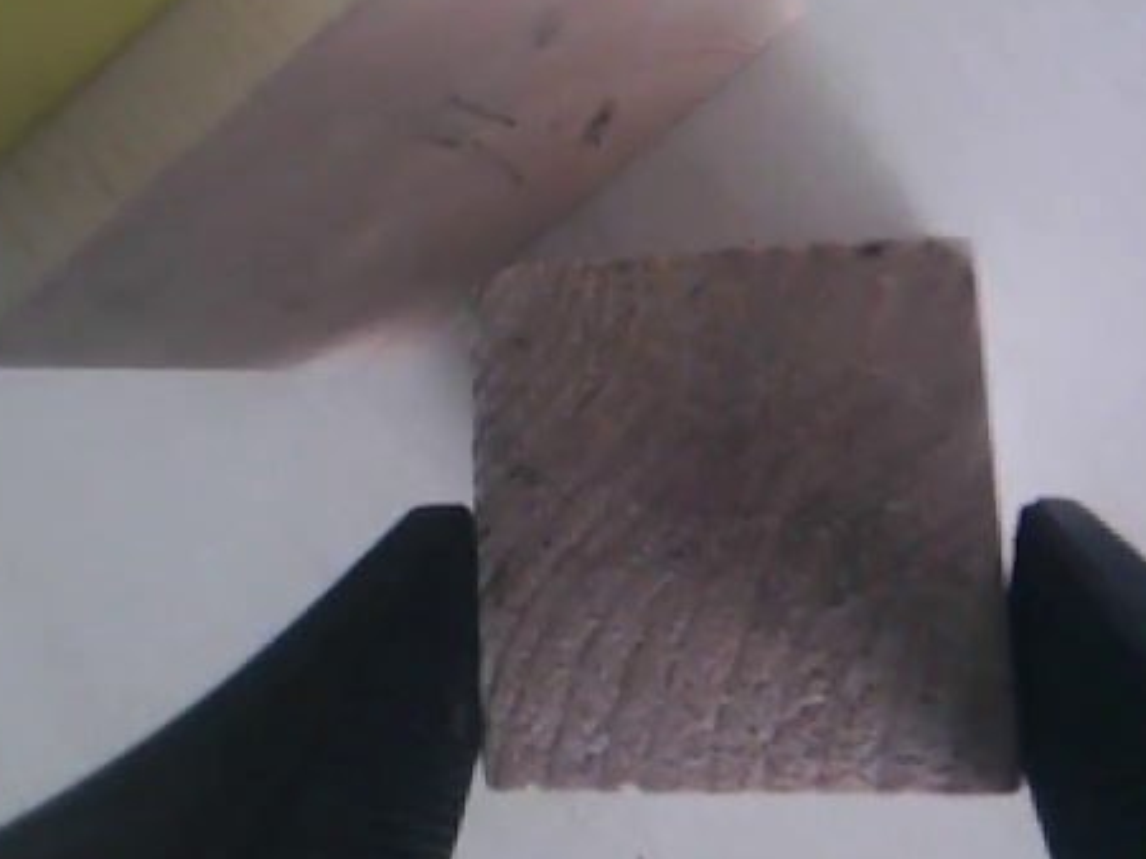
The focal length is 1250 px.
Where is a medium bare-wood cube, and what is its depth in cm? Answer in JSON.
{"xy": [743, 590], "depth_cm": 11.4}
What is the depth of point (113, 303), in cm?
10.6
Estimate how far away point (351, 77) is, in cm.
10.3
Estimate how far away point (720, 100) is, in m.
0.170
